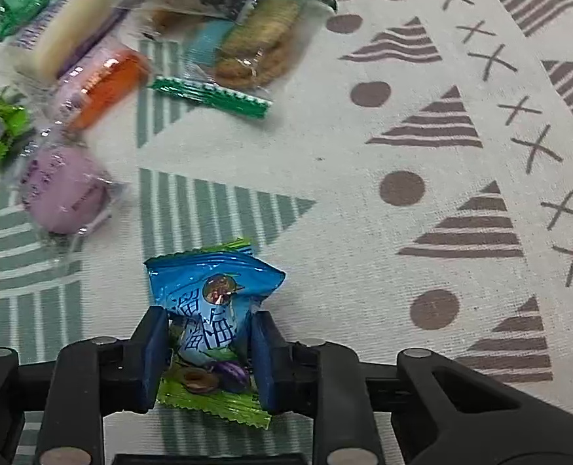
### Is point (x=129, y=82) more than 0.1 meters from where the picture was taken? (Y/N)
Y

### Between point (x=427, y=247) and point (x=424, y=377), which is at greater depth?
Point (x=427, y=247)

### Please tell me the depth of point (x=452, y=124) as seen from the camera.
Approximately 0.187 meters

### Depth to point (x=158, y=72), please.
Approximately 0.224 meters

